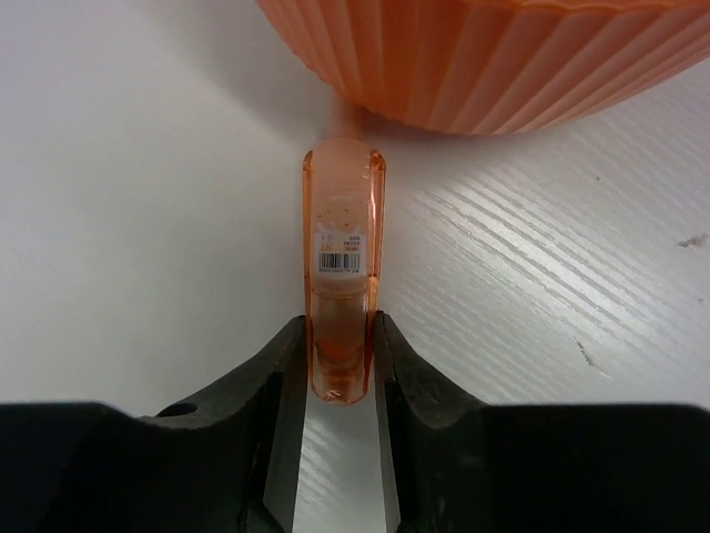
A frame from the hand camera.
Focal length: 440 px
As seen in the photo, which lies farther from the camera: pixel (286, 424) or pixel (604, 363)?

pixel (604, 363)

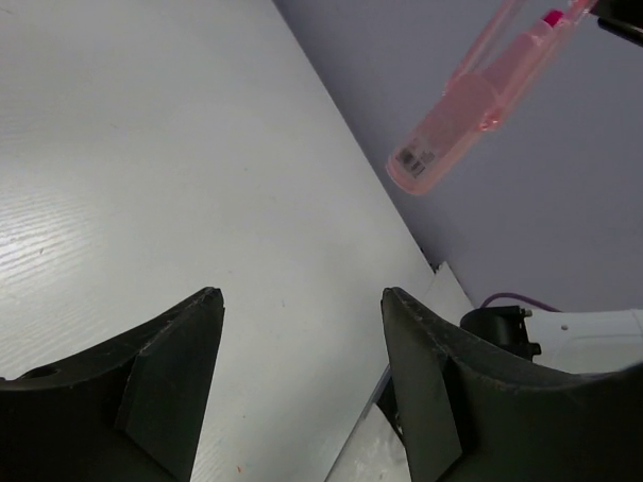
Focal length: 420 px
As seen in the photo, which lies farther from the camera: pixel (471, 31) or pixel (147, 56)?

pixel (471, 31)

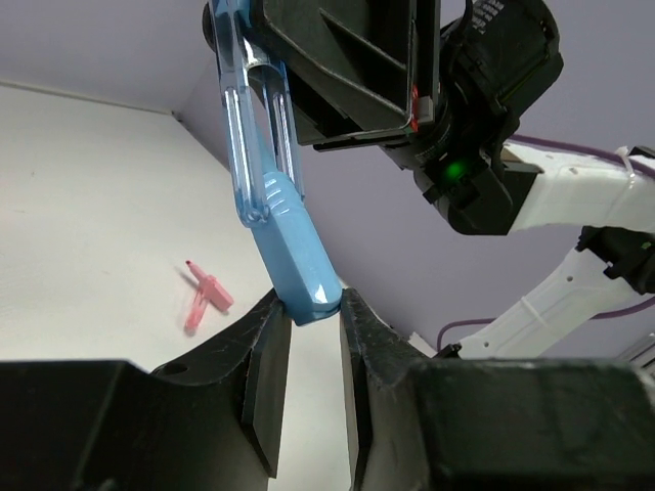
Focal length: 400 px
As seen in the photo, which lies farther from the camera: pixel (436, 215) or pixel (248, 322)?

pixel (436, 215)

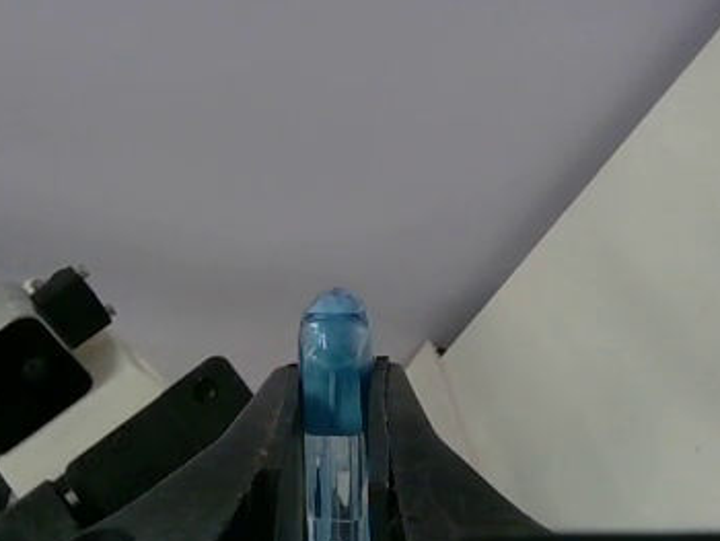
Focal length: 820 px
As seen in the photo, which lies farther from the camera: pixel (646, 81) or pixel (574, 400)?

pixel (646, 81)

